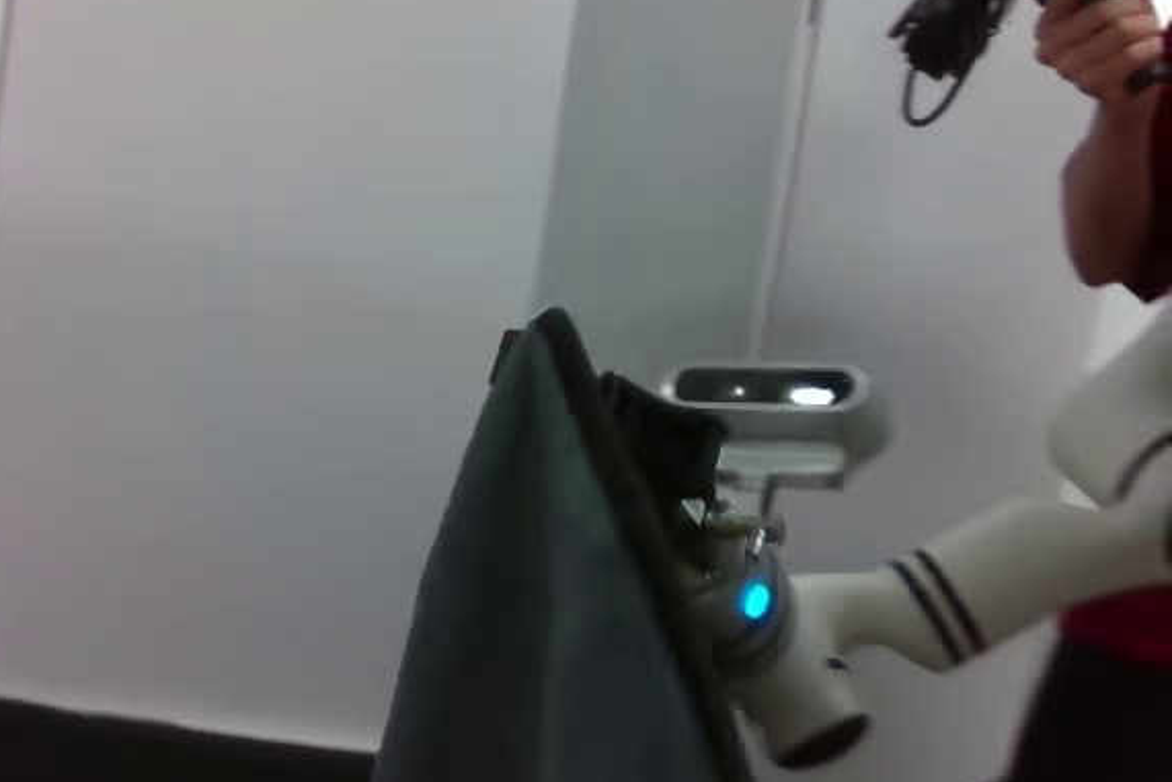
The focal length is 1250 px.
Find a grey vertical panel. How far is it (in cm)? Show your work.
Position in the image: (680, 136)
Edges: (564, 110), (779, 143)
Span in the image = sqrt((779 - 564)**2 + (143 - 110)**2) = 218 px
Actual span ~ 16.9 cm
Distance = focal length * actual span / span in the image = 1250 * 16.9 / 218 = 96.9 cm
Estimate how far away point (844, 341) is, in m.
0.979
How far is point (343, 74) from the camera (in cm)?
85.0
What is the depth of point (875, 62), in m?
0.957
